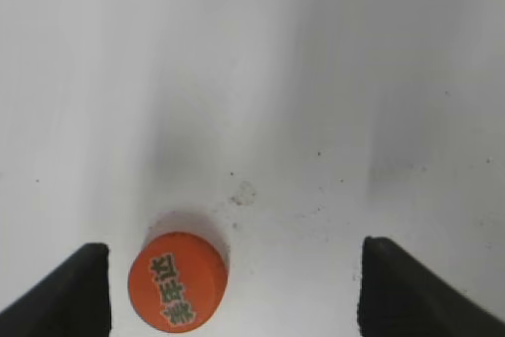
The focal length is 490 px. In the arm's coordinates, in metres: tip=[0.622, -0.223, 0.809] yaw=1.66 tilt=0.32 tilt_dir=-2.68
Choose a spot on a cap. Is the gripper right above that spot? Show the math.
Cap: at (177, 282)
Going straight down, the gripper lands at: (246, 243)
Gap right in the image: about -0.021 m
Gap up in the image: about -0.012 m
Image right, in the arm's axes = (cos(yaw), sin(yaw)) = (cos(1.66), sin(1.66)) = (-0.089, 0.996)
Image up, in the arm's axes = (-sin(yaw), cos(yaw)) = (-0.996, -0.089)
Move = gap right * image right + gap up * image up = -0.021 * (-0.089, 0.996) + (-0.012) * (-0.996, -0.089) = (0.014, -0.020) m
Target = tip + move = (0.622, -0.223) + (0.014, -0.020) = (0.636, -0.243) m
Length of the move = sqrt(0.014^2 + (-0.020)^2) = 0.024 m
Lined up (within 0.02 m)? 0.024 >= 0.02, so no
